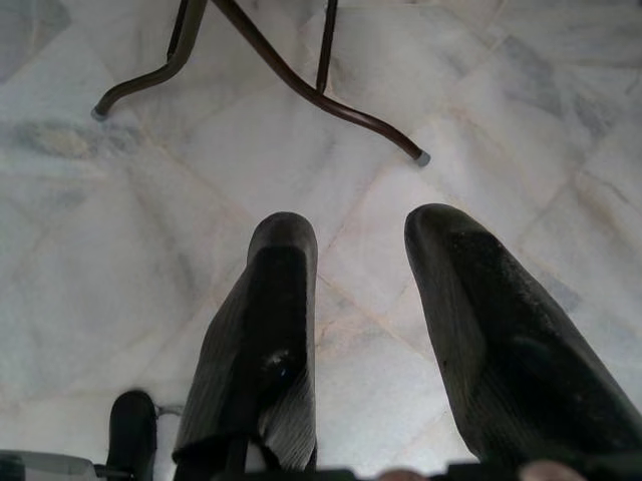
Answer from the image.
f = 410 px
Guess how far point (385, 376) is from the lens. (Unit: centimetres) 64.3 centimetres.
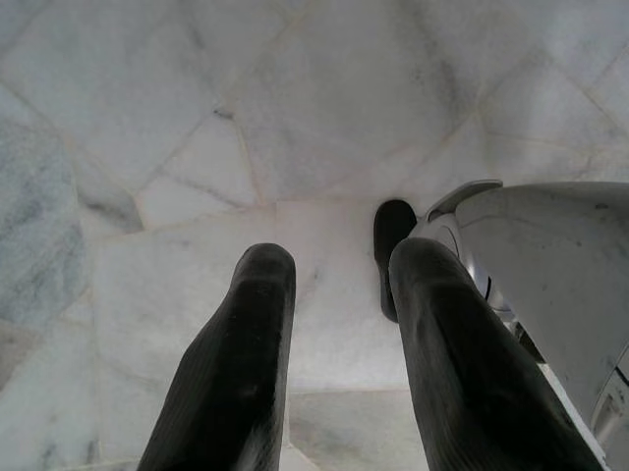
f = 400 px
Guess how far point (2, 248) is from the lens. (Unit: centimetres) 67.4 centimetres.
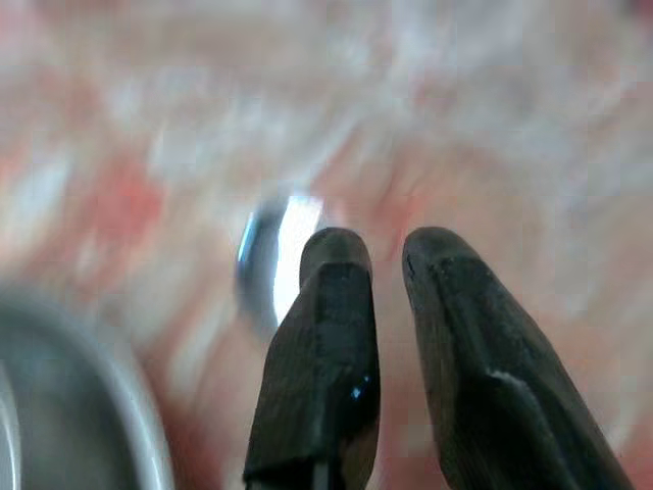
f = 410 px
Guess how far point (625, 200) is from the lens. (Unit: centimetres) 18.2 centimetres.
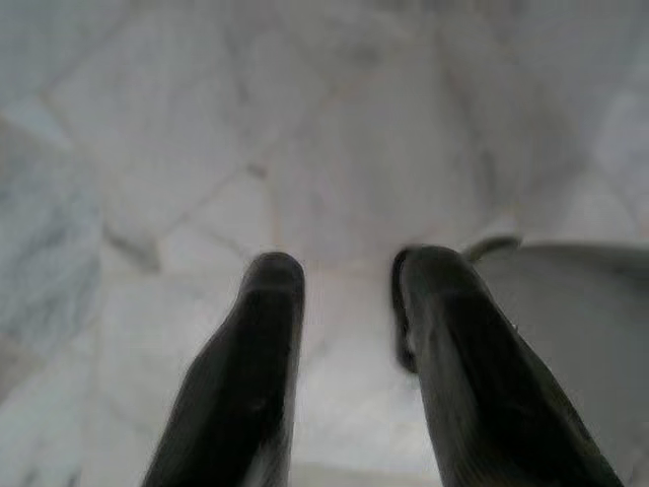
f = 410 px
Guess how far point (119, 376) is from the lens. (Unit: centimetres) 69.0 centimetres.
